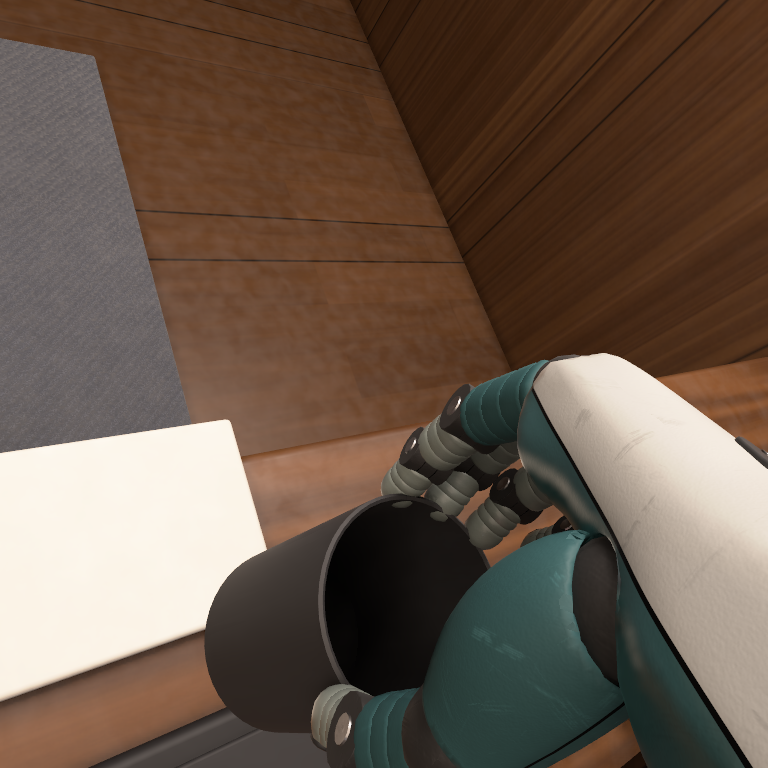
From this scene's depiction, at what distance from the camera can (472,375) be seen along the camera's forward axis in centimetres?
184.6

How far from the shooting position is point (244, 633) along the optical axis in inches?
8.18

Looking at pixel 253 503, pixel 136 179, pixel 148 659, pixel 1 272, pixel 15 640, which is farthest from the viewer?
pixel 136 179

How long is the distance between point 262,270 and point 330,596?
4.686 feet

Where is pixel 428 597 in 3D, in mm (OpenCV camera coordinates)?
(17, 81, 236)

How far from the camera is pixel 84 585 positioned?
0.426m

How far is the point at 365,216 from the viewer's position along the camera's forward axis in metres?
1.909

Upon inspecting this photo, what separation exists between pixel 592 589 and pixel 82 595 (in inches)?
16.66

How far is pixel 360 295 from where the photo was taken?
1.754 metres

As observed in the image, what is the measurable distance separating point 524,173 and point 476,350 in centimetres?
53.8

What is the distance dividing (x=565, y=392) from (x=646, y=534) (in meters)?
0.042

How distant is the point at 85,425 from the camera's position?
1.204 meters

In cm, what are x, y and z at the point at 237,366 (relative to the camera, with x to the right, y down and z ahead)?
(-34.4, -4.1, 145.3)

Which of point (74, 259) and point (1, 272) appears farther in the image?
point (74, 259)

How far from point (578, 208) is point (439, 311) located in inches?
19.22

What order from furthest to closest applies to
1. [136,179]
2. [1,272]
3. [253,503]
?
1. [136,179]
2. [1,272]
3. [253,503]

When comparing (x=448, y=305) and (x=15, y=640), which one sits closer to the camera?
(x=15, y=640)

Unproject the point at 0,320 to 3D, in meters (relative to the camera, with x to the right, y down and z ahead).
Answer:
(-0.748, -0.124, 1.208)

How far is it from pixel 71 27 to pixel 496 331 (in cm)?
145.7

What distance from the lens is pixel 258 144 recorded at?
1.806 m

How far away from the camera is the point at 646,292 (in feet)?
5.110

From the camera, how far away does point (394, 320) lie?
178.0 cm

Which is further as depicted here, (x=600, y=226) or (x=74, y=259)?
(x=600, y=226)
